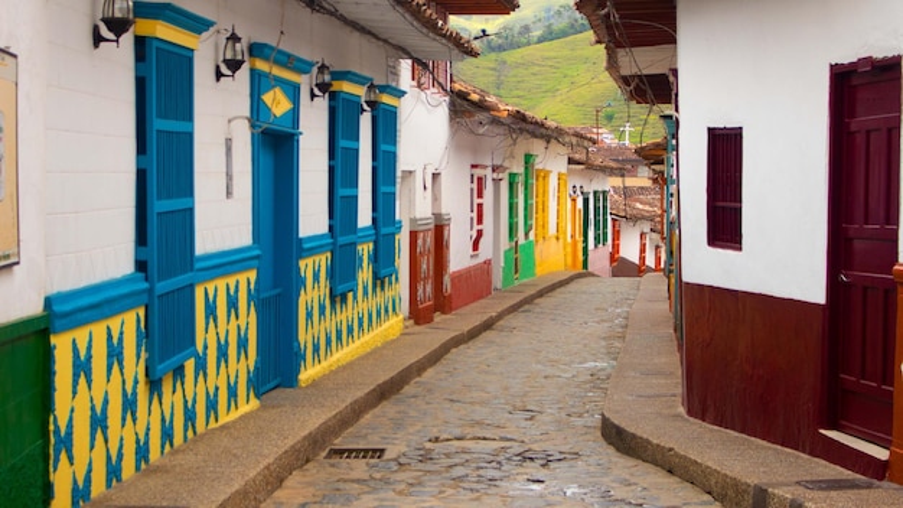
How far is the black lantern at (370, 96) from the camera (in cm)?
1398.4
